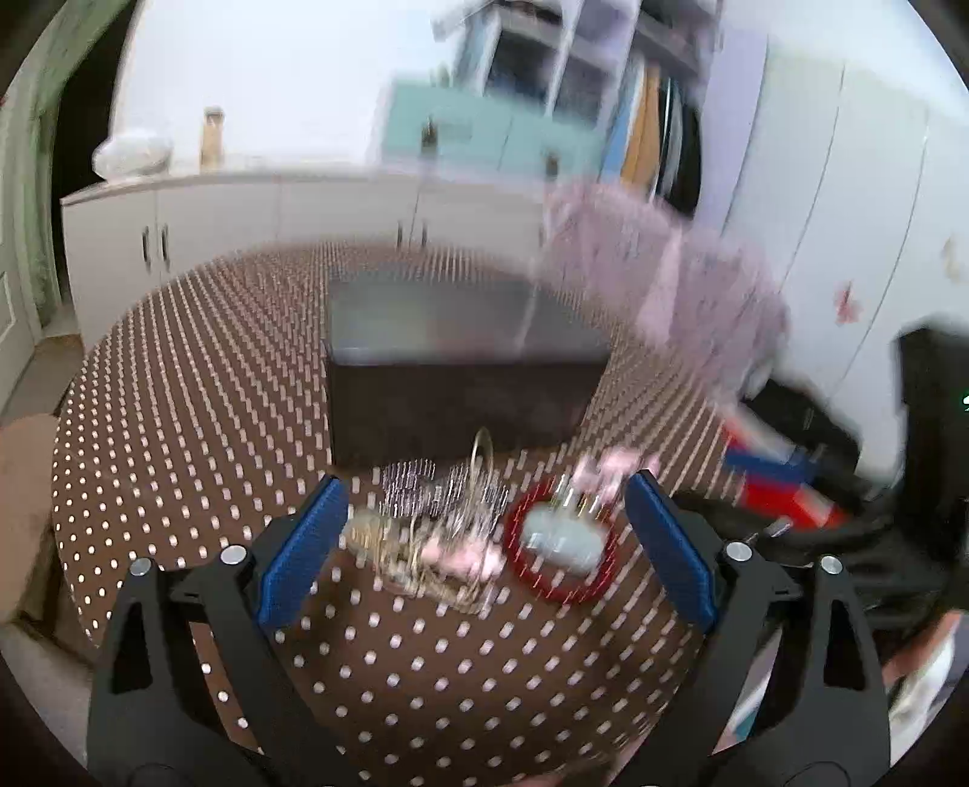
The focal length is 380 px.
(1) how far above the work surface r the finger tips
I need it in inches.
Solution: The drop is 1.8 in.
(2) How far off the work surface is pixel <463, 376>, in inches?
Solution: It's 2.2 in up.
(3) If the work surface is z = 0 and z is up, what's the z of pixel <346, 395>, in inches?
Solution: It's 1.9 in up.
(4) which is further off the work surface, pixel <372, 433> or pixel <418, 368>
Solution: Pixel <418, 368> is higher.
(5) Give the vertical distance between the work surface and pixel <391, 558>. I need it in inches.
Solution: It's 0.0 in up.
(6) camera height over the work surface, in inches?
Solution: It's 5.7 in up.
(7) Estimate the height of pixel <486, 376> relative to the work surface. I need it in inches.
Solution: Its height is 2.2 in.
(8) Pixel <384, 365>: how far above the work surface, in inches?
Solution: Its height is 2.5 in.
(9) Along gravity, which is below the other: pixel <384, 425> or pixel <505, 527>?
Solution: Pixel <505, 527> is lower.
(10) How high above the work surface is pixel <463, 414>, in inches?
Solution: It's 1.4 in up.
